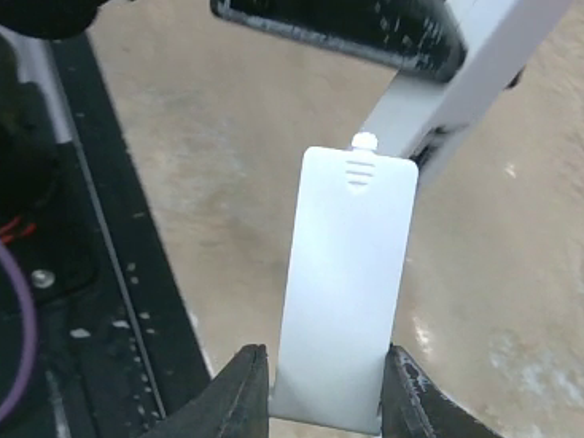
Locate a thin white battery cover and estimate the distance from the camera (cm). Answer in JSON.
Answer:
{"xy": [344, 282], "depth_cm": 12.9}

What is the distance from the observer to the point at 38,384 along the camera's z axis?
42.6 centimetres

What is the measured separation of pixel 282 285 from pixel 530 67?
0.264m

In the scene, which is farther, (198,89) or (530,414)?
(198,89)

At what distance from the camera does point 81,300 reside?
456 millimetres

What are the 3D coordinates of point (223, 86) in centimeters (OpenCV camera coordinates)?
(-5.6, -10.8, 53.6)

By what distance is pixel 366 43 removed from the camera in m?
0.189

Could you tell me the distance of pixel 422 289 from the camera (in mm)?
425

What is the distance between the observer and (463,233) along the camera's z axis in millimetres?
440

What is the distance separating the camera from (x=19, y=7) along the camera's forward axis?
304mm

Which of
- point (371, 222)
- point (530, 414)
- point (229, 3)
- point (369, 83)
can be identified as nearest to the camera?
point (371, 222)

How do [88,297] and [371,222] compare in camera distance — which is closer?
[371,222]

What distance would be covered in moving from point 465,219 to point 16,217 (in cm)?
32.8

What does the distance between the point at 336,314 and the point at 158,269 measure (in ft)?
1.149

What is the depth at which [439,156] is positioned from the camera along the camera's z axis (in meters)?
0.211

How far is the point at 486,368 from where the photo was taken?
1.286 ft

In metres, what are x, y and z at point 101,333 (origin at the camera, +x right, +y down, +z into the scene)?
(-0.133, 0.081, 0.442)

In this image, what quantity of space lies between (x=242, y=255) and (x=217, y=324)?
0.177ft
